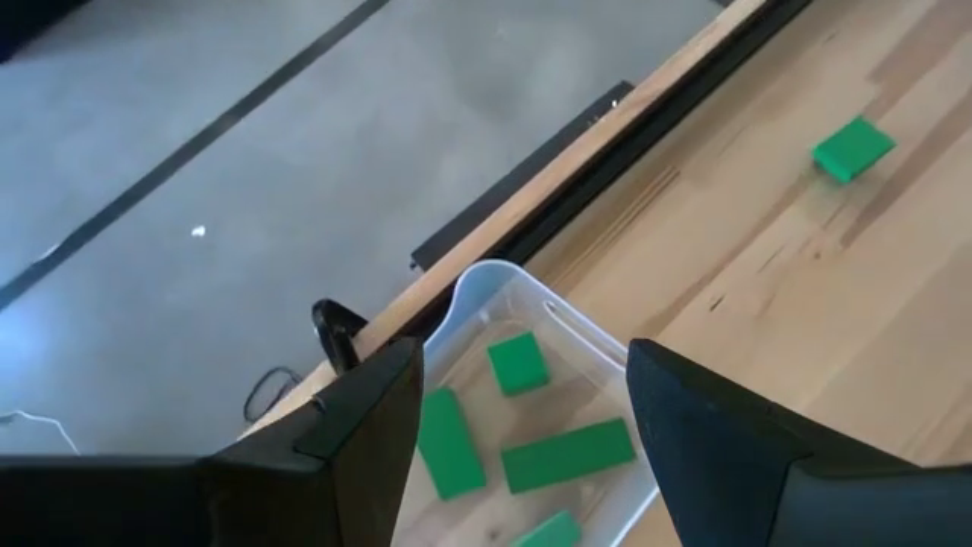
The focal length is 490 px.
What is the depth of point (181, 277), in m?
1.452
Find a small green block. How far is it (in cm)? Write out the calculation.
Position in the image: (521, 373)
Endpoints: (508, 339), (528, 390)
Size in pixels = sqrt((528 - 508)**2 + (390 - 339)**2) = 55 px
True size ~ 3.3 cm
Depth = focal length * true size / size in pixels = 490 * 3.3 / 55 = 29.4 cm
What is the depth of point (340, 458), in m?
0.059
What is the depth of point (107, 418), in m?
1.349
